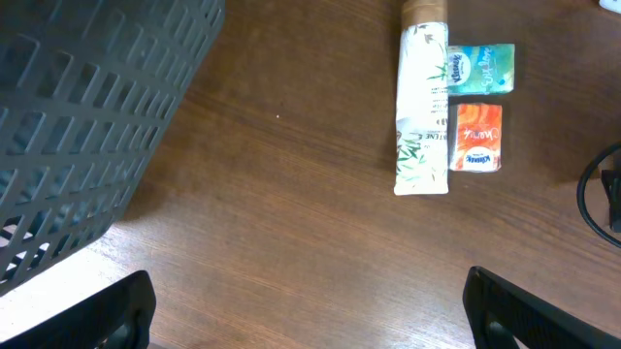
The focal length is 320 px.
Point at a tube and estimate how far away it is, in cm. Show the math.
Position in the image: (423, 62)
Edges: (397, 97), (447, 97)
Span in pixels = 447 - 397 = 50 px
Actual span: about 5.2 cm
Depth = focal length * actual span / span in pixels = 320 * 5.2 / 50 = 33.3 cm
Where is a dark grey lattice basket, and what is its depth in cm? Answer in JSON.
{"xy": [102, 57], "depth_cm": 19.9}
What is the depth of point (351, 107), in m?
0.37
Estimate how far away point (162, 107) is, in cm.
32.5
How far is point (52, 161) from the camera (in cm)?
20.6
